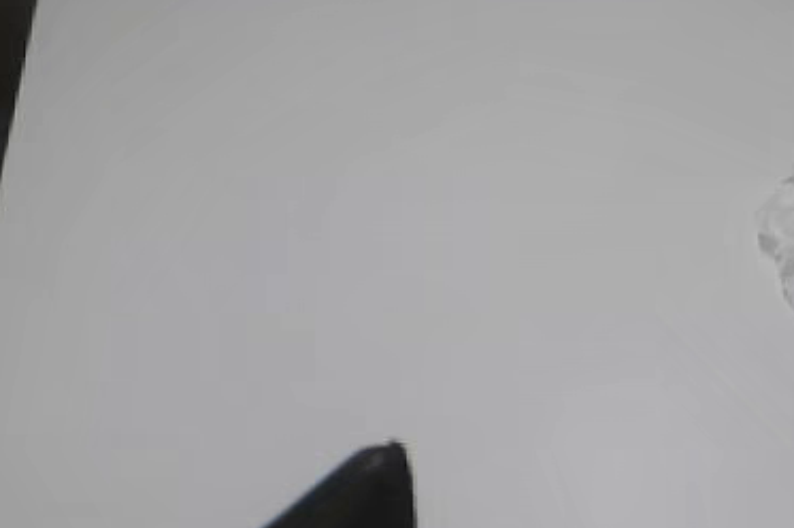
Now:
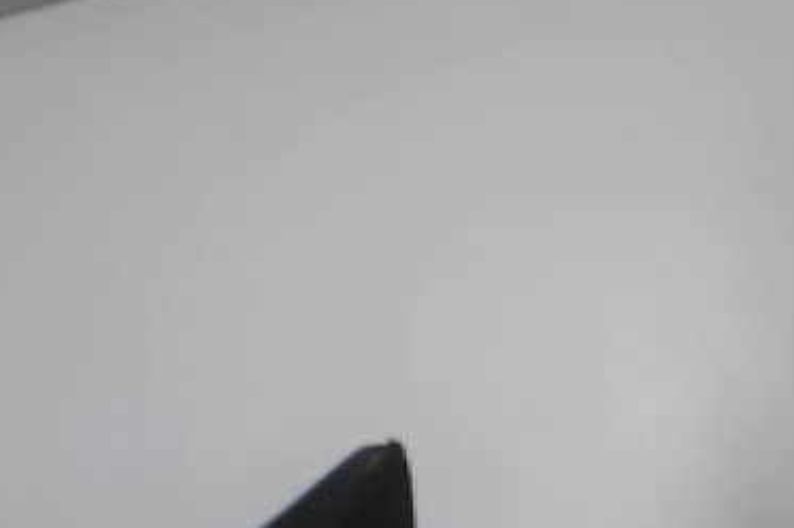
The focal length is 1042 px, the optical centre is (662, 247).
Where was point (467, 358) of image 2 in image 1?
[538, 39]
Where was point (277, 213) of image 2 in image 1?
out of view
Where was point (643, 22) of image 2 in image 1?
out of view
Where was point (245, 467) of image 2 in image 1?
[334, 108]
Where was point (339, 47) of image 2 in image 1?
out of view
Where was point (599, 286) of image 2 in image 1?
out of view
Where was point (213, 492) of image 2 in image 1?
[303, 124]
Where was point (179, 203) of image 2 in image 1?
out of view
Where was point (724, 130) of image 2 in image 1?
out of view
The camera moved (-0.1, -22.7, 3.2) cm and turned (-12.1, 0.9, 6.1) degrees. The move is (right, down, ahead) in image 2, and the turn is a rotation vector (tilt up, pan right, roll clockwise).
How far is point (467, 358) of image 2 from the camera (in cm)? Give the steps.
In image 1: (538, 39)
Lens distortion: small
Without the rotation = (538, 39) rotated by (12.1, -0.9, -6.1) degrees = (477, -187)
Parallax in y = -187 - 358 = -545 px
Pixels from centre = -187 - 247 = -434 px
Depth = (focal length * move down - pixels from centre * move ahead) / parallax = (1042 * (-22.7) - (-434) * 3.2) / (-545) = (-23653.4 - (-1388.8)) / (-545) = -22264.6 / (-545) = 40.9 cm
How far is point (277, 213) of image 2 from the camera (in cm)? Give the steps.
In image 1: out of view, so can't triangulate
Estimated depth: about 43.5 cm
